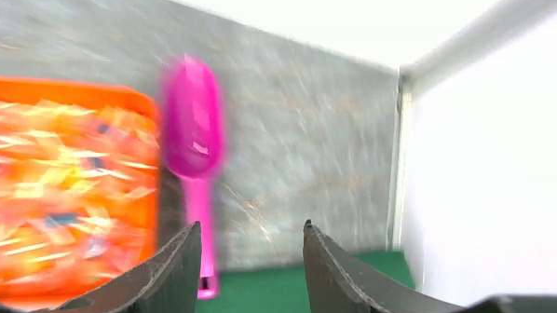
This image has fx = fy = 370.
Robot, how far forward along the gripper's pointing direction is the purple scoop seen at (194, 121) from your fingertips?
0.198 m
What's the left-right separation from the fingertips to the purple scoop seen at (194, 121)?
left: 0.059 m
